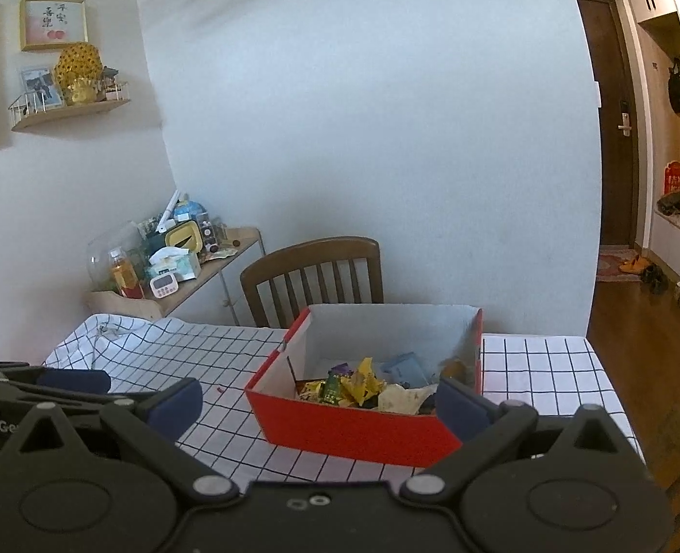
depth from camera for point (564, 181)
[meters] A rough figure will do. 1.00 meters
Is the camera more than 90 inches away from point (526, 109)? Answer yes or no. No
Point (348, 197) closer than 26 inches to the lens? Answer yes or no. No
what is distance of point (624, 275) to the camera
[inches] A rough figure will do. 79 inches
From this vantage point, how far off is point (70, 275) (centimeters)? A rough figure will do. 88 centimeters
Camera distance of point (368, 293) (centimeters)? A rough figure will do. 122 centimeters
